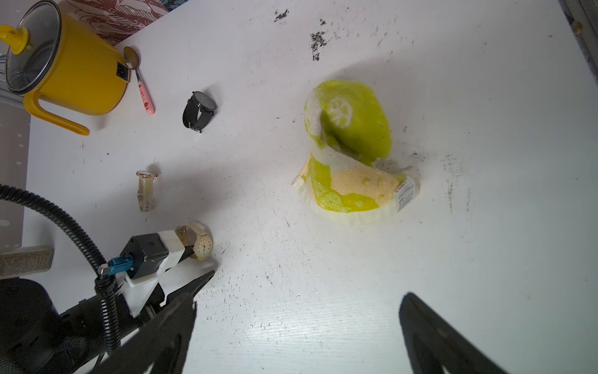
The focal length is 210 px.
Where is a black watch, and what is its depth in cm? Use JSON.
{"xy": [200, 104], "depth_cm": 35.5}
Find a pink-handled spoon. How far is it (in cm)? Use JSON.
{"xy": [131, 57], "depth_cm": 46.6}
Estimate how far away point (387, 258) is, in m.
0.27
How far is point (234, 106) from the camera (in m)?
0.38
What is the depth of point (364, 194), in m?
0.21
